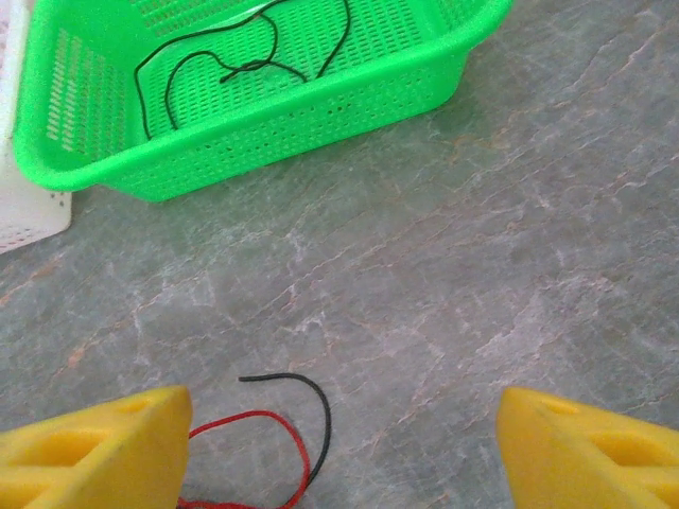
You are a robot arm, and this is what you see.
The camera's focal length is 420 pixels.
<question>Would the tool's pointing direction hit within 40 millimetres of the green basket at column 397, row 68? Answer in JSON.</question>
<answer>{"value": false}</answer>
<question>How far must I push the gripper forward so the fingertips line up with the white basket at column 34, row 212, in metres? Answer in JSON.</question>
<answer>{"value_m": 0.257}</answer>
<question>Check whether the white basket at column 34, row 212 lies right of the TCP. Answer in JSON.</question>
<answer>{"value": false}</answer>
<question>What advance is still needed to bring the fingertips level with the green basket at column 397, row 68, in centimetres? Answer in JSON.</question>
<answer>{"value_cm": 20.2}</answer>
